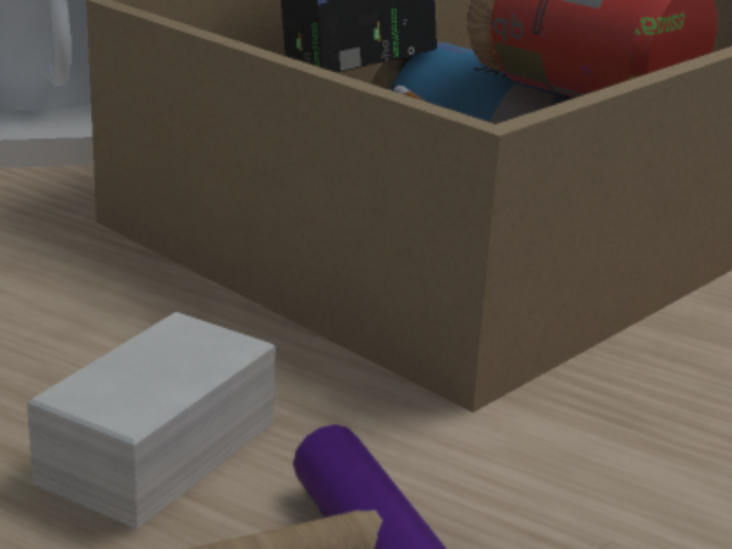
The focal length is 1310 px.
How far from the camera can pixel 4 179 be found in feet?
2.45

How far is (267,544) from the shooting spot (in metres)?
0.41

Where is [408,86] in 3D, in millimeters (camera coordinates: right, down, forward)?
(23, -104, 724)

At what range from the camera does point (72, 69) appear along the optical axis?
2.637ft

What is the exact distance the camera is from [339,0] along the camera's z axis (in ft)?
2.21

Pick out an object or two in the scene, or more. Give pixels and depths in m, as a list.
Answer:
- jar (587,16): 0.615 m
- mug (28,9): 0.777 m

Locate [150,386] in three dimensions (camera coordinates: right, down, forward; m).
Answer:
(-0.078, 0.041, 0.472)

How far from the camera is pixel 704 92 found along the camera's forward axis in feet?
1.95

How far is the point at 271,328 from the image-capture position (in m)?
0.60

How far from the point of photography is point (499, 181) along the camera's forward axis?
49.7 centimetres

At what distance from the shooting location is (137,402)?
1.514 ft
